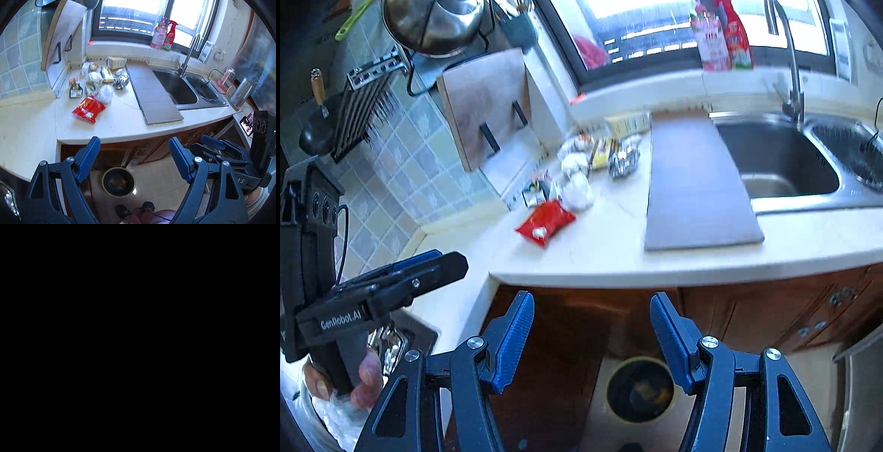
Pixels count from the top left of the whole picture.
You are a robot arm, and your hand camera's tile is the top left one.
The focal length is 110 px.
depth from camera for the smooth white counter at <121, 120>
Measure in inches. 13.8
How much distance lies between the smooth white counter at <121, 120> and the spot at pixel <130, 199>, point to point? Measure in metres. 0.873
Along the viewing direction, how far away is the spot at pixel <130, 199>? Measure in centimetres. 71.0
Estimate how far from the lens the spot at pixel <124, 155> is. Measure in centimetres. 50.3
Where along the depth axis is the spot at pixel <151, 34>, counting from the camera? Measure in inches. 29.5
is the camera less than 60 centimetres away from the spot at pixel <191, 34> no
